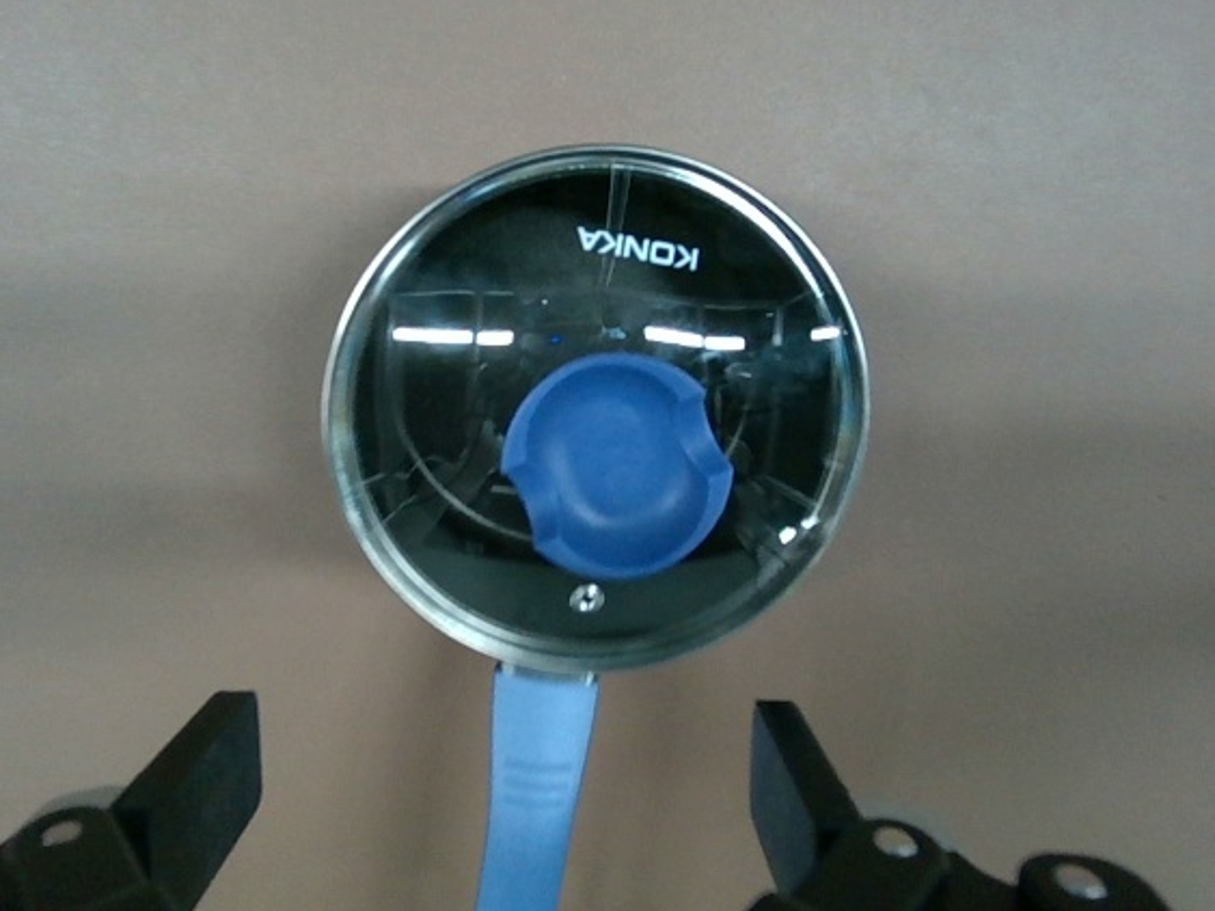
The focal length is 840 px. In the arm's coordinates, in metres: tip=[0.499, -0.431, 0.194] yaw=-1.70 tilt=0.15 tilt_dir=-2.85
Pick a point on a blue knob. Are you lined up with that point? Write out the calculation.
Blue knob: pixel (622, 476)
Going straight down, the gripper lands at: (506, 552)
Gap right in the image ≈ 0.032 m
Gap up in the image ≈ 0.035 m
Image right, in the arm's axes = (cos(yaw), sin(yaw)) = (cos(-1.70), sin(-1.70)) = (-0.129, -0.992)
Image up, in the arm's axes = (-sin(yaw), cos(yaw)) = (0.992, -0.129)
Move = gap right × image right + gap up × image up = 0.032 × (-0.129, -0.992) + 0.035 × (0.992, -0.129) = (0.031, -0.036) m
Target = tip + move = (0.499, -0.431) + (0.031, -0.036) = (0.530, -0.467) m
Distance to move = √(0.031² + (-0.036)²) = 0.048 m
Lined up (within 0.02 m)? 0.048 ≥ 0.02, so no
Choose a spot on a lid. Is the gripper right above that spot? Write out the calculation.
Lid: pixel (598, 389)
Going straight down, the gripper lands at: (506, 552)
Gap right in the image ≈ 0.026 m
Gap up in the image ≈ 0.059 m
Image right, in the arm's axes = (cos(yaw), sin(yaw)) = (cos(-1.70), sin(-1.70)) = (-0.129, -0.992)
Image up, in the arm's axes = (-sin(yaw), cos(yaw)) = (0.992, -0.129)
Move = gap right × image right + gap up × image up = 0.026 × (-0.129, -0.992) + 0.059 × (0.992, -0.129) = (0.055, -0.033) m
Target = tip + move = (0.499, -0.431) + (0.055, -0.033) = (0.554, -0.464) m
Distance to move = √(0.055² + (-0.033)²) = 0.064 m
Lined up (within 0.02 m)? 0.064 ≥ 0.02, so no
